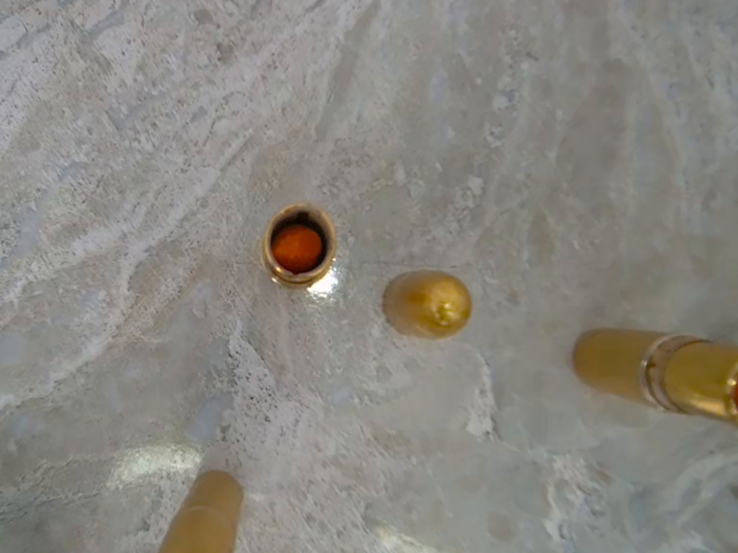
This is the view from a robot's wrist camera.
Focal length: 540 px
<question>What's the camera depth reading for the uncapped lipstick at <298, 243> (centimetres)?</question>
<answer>12.4 centimeters</answer>
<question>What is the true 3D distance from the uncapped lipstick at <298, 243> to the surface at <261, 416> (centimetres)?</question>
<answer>7.5 centimeters</answer>
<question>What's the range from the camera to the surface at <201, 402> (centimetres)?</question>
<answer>17.2 centimeters</answer>
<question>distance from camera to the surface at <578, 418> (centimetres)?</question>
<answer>19.2 centimeters</answer>
